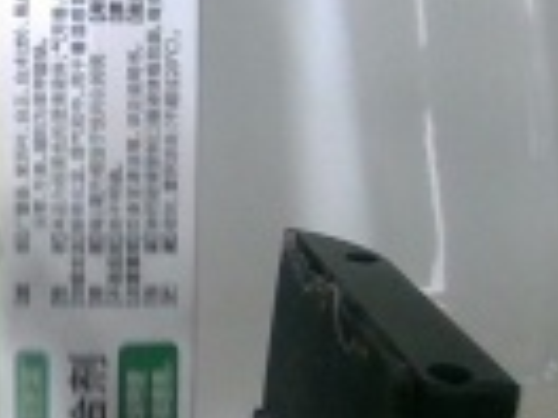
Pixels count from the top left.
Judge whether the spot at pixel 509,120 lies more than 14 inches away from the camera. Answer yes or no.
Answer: No.
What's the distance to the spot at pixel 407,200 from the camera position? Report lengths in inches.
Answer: That's 9 inches.
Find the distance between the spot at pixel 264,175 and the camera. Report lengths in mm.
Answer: It's 226 millimeters away.
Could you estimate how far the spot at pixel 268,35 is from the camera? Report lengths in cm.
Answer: Maybe 23 centimeters.
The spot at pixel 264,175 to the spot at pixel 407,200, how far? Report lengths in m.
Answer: Around 0.04 meters.
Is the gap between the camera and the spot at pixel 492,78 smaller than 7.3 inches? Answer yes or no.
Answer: No.
